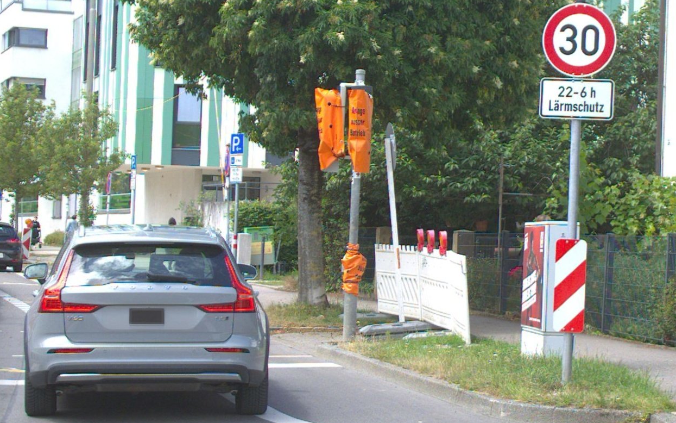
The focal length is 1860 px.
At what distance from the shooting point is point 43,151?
7565 centimetres

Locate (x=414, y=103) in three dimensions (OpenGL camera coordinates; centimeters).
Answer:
(102, 143, -2477)

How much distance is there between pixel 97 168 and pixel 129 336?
48469mm

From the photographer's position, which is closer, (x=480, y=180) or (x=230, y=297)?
(x=230, y=297)

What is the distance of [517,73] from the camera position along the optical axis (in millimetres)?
25815

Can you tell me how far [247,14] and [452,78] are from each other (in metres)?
2.87

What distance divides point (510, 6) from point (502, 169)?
35.4ft

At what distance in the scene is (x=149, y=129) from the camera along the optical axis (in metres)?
74.9

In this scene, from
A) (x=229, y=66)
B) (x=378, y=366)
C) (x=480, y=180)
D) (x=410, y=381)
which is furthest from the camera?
(x=480, y=180)

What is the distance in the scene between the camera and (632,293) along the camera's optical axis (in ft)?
82.3

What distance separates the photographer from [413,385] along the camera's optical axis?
56.5ft

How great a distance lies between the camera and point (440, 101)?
24693mm

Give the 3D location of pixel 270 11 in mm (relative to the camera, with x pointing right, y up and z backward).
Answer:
(-869, 2551, -23978)

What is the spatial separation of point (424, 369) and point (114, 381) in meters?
5.25

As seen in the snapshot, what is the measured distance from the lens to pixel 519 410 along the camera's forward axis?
48.3 feet

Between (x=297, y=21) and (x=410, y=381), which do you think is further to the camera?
(x=297, y=21)

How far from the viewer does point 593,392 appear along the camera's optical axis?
47.7 feet

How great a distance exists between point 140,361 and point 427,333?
10382mm

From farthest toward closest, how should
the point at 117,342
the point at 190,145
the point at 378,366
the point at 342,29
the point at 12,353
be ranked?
the point at 190,145, the point at 342,29, the point at 12,353, the point at 378,366, the point at 117,342

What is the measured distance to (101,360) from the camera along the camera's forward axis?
510 inches

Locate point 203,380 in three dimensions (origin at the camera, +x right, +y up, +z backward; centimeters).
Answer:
(-95, -118, -1311)

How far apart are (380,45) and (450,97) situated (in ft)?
4.77

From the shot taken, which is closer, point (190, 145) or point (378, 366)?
point (378, 366)
